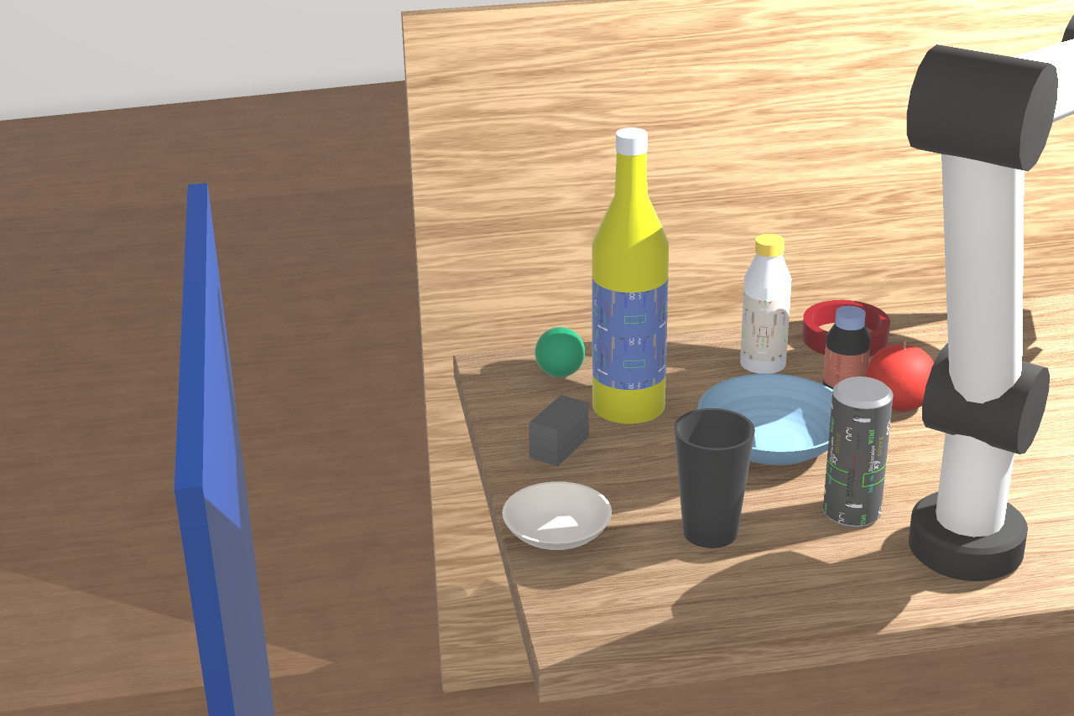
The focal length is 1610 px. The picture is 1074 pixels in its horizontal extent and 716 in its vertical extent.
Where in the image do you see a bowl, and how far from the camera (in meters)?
(556, 515), 1.496 meters

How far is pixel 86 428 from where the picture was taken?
3052mm

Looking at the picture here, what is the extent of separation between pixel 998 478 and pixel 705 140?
0.769 m

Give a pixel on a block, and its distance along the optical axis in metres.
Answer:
[559,430], 1.559 metres

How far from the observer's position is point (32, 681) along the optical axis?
2.412m

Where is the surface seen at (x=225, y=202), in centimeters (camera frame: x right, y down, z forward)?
(-77.5, -38.7, 399.4)

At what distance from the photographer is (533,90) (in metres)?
1.949

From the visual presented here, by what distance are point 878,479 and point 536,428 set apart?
1.091 feet

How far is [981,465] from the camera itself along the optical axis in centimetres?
136.5

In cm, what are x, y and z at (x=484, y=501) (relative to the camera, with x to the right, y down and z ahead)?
(-7.3, 19.9, 222.2)

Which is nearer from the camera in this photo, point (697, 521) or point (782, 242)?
point (697, 521)

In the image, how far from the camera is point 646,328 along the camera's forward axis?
1594 mm

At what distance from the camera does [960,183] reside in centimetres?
117.3

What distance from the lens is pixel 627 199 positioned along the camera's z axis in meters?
1.549

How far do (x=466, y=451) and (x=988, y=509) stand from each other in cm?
92.8

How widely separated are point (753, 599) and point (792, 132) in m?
0.829

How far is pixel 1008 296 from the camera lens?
1.247 meters

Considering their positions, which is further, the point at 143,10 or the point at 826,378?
the point at 143,10

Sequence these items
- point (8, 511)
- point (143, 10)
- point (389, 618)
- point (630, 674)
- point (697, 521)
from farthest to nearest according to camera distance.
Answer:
point (143, 10), point (8, 511), point (389, 618), point (697, 521), point (630, 674)
